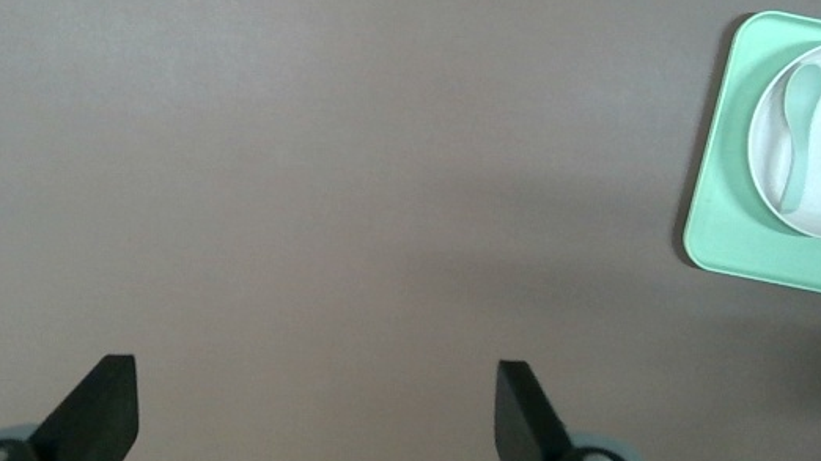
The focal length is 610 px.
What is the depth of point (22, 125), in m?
0.625
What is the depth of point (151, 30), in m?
0.615
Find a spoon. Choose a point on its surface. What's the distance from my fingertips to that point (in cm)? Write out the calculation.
Where the fingertips would meet: at (317, 394), depth ≈ 16.4 cm
Spoon: at (802, 90), depth ≈ 60.0 cm
Ahead = object depth - fingertip depth = 60.0 - 16.4 = 43.6 cm
Right of the fingertips ≈ 45.4 cm
Down from the fingertips ≈ -13.5 cm
Straight-line distance = sqrt(ahead^2 + right^2 + down^2) = sqrt(43.6^2 + 45.4^2 + (-13.5)^2) = 64.4 cm
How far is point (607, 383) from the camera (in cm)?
64.2
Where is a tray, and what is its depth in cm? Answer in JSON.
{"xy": [733, 236], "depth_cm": 62.2}
